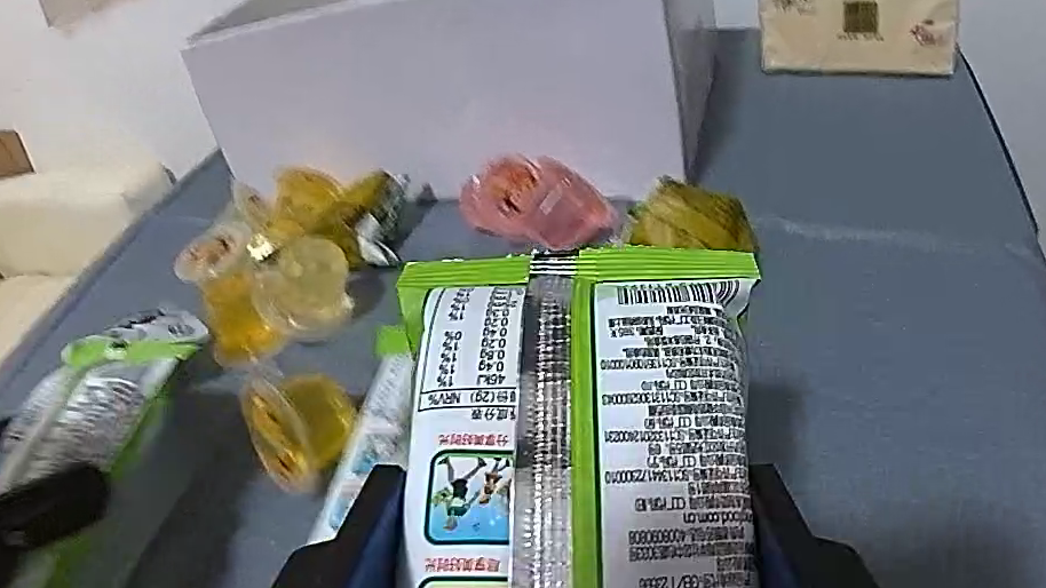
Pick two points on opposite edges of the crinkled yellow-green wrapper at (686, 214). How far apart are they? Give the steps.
Physical size ≈ 4.7 cm
Opposite edges: (632, 212), (748, 218)
Size in the image = √((748 - 632)² + (218 - 212)²) = 116 px
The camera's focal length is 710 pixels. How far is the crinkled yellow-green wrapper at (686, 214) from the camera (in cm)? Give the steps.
Depth = focal length × physical size / size in the image = 710 × 4.7 / 116 = 28.8 cm
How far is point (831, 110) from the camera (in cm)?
38.8
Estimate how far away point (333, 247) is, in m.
0.30
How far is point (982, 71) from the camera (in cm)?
52.3
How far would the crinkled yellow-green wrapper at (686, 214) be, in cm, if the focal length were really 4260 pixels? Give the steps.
Depth = focal length × physical size / size in the image = 4260 × 4.7 / 116 = 172.6 cm
